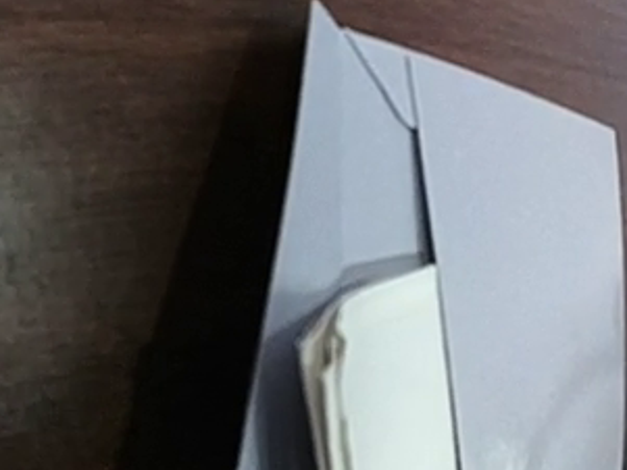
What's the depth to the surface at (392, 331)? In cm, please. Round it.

11 cm.

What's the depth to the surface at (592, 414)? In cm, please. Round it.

17 cm.

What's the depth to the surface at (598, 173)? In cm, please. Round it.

18 cm.

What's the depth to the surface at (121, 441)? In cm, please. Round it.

8 cm.

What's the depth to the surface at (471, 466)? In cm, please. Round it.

13 cm.

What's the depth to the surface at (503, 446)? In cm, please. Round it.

14 cm.

